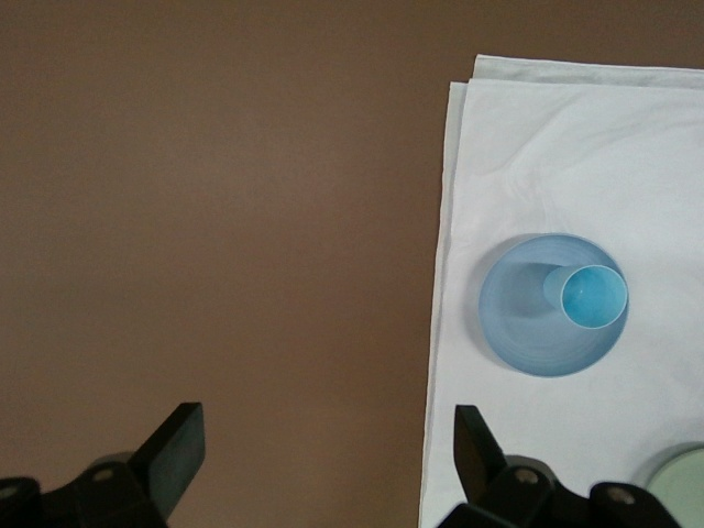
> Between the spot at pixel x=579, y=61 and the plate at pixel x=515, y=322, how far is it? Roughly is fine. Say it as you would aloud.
Thirty-five centimetres.
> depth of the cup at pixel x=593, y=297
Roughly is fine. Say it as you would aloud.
Fifty-four centimetres.
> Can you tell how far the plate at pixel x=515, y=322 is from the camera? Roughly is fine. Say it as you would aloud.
Fifty-nine centimetres.
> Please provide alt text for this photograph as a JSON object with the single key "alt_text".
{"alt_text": "A blue cup on a blue plate, resting on a folded white cloth on a brown surface, with black gripper fingers at the bottom edge."}
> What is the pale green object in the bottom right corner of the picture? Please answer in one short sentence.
It is a pale green object with a rounded edge, only partly in view, which may be a plate or a similar dish.
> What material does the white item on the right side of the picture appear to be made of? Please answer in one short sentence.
It appears to be made of fabric.
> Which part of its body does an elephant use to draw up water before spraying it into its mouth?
Its trunk
